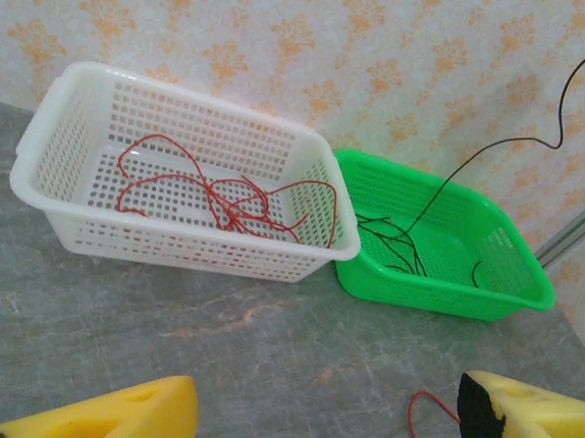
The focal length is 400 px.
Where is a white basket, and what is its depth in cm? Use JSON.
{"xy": [98, 107], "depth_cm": 51.2}
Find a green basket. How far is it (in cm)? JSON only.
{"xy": [485, 274], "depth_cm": 73.0}
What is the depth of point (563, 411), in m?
0.070
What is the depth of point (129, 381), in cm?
36.6
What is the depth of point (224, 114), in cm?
56.6
